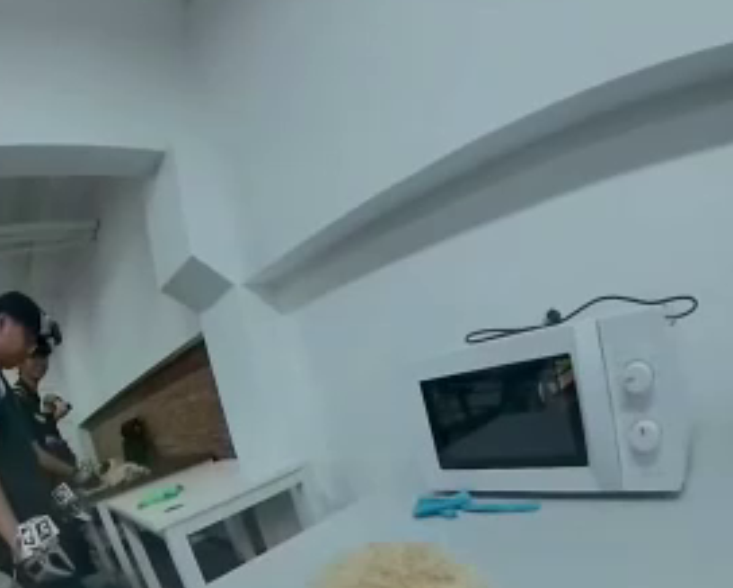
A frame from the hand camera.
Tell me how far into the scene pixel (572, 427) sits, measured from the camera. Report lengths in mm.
about 478mm
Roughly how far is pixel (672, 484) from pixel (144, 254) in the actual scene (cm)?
about 284.8cm
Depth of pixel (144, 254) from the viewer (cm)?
about 254.5cm
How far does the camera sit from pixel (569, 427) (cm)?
about 48.1cm
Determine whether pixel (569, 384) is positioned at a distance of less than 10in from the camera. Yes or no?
no
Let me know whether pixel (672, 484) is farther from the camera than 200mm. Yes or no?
yes
